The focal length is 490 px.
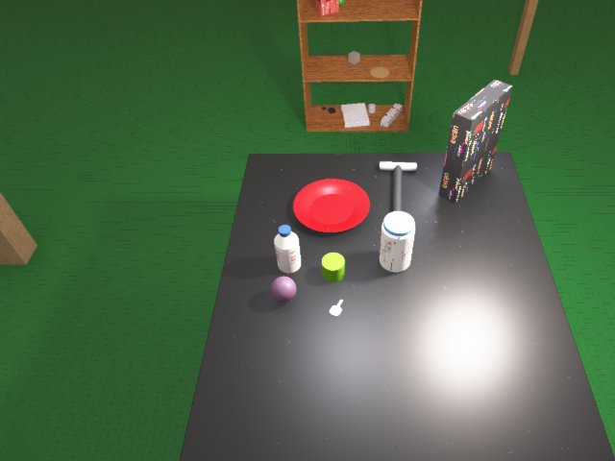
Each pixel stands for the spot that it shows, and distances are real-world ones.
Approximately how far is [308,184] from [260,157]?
23.5 centimetres

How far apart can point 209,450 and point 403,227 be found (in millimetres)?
642

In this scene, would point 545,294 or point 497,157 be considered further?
point 497,157

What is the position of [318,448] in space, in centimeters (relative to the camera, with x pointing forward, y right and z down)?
(98.5, 2.2, 43.3)

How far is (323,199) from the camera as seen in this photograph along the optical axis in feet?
4.806

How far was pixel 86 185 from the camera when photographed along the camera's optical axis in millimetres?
2607

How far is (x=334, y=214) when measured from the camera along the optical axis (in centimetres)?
141.9

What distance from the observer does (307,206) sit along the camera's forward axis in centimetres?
144.2

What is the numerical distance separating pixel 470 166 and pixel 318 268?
511 millimetres

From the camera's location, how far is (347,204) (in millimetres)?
1445

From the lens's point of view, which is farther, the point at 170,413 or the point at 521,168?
the point at 521,168

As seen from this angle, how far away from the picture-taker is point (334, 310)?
1.199 meters

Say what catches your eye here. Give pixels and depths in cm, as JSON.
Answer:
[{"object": "hammer", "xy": [397, 179], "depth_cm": 147.4}, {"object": "cylinder", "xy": [333, 267], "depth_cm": 123.0}, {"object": "plate", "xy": [331, 206], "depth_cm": 144.4}, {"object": "jar", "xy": [397, 241], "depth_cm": 117.7}]

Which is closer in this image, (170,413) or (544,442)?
(544,442)

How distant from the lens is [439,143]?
8.760 ft

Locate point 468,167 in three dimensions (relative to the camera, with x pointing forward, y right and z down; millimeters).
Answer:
(1363, 443, -173)

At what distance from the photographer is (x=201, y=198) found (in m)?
2.488

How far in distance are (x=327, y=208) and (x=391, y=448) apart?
2.239 ft
